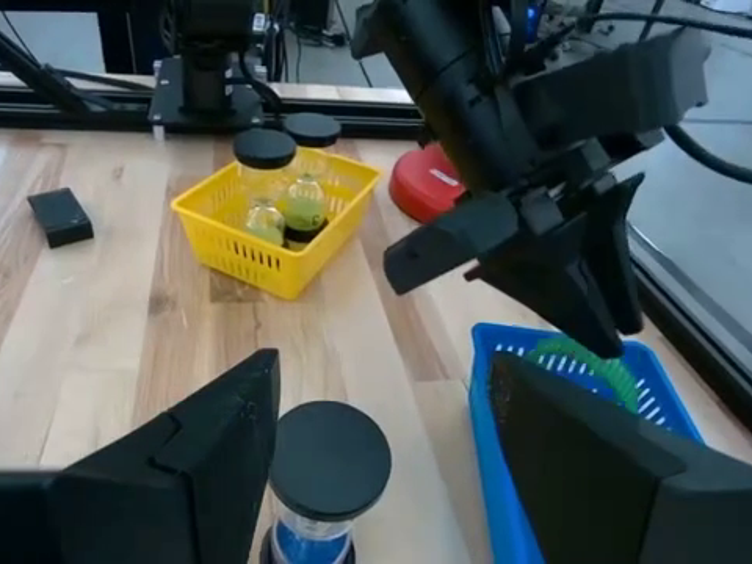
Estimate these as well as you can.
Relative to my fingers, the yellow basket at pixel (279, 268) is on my left.
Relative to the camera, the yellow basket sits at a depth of 0.37 meters.
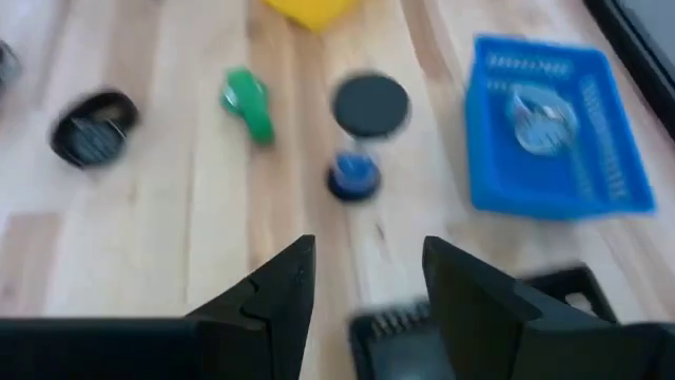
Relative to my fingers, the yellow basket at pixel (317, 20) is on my left.
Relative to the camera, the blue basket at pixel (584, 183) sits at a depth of 0.28 meters.
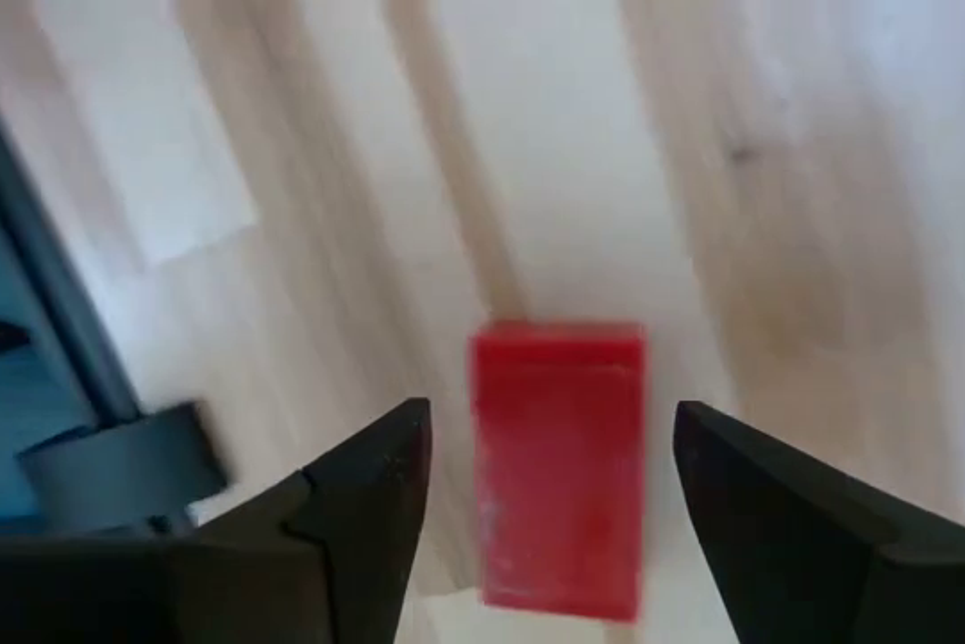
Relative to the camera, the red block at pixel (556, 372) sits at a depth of 0.11 meters.
